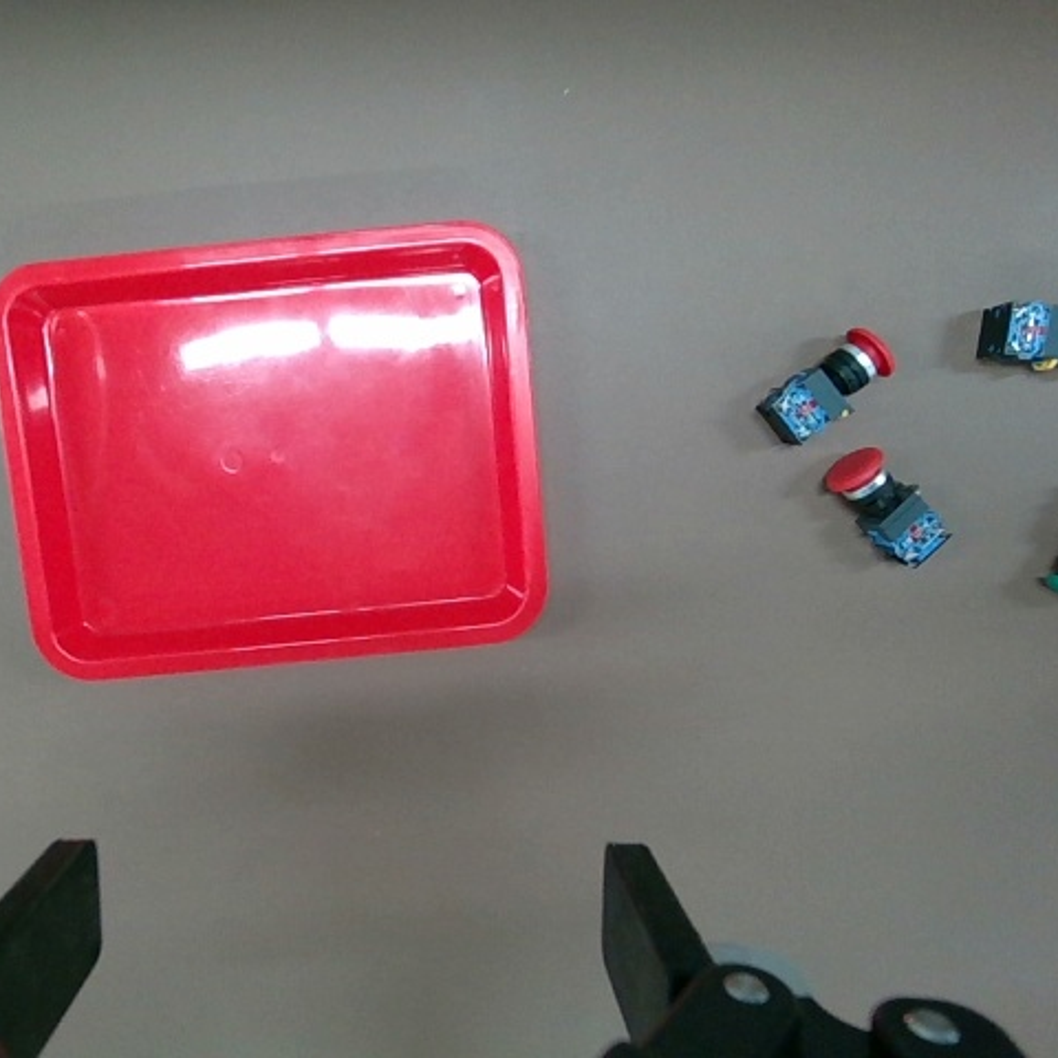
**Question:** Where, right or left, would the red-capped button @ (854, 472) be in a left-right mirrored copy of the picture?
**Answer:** Left.

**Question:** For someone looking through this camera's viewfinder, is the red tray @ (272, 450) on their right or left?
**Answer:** Left.

